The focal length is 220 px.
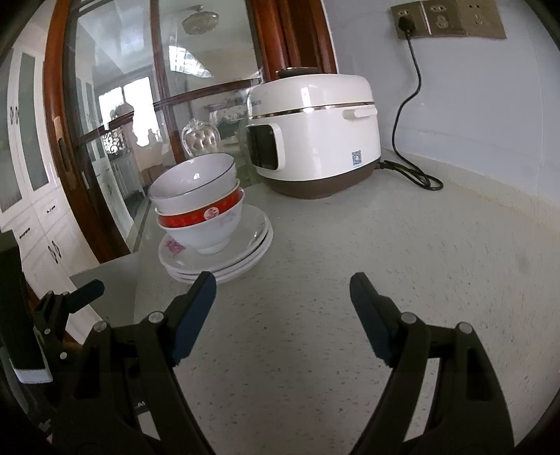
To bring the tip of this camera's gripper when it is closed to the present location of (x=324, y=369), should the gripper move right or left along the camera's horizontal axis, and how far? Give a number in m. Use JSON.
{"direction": "right", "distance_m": 0.034}

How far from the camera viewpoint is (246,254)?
0.752 feet

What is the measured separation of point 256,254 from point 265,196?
20.9cm

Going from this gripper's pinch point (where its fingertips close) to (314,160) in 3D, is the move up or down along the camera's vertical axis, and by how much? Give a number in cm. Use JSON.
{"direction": "up", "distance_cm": 13.3}

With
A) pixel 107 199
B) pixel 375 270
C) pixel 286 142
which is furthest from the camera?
pixel 107 199

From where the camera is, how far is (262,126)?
1.074 ft

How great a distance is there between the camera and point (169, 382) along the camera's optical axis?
0.05 metres

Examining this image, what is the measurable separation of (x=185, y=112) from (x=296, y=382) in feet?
2.12

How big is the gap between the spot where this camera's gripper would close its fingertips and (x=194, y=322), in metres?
0.06

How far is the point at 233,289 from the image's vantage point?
23.0cm

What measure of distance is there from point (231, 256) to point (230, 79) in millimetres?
554

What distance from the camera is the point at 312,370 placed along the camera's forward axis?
0.14 m

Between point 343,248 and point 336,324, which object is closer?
point 336,324

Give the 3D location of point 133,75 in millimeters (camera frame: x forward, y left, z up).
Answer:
(377, 412, 409)

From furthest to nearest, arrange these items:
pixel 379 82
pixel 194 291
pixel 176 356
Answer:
pixel 379 82
pixel 194 291
pixel 176 356

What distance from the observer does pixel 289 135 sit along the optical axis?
1.014 feet

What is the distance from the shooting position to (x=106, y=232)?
0.52m

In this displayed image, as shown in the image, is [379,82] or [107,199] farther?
[107,199]

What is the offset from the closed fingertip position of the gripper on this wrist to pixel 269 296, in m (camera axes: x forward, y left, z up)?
(0.083, 0.013, -0.041)

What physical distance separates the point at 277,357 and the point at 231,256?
0.418 ft

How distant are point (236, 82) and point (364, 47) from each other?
14.94 inches

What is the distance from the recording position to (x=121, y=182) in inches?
19.37

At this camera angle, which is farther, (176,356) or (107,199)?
(107,199)

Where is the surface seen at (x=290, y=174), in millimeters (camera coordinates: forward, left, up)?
(340, -15, 78)

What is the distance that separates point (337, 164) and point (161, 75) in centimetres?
54.4

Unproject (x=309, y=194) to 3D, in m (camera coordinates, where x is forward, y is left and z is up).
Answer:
(0.357, -0.047, 0.048)

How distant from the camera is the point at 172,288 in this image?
25.8 cm
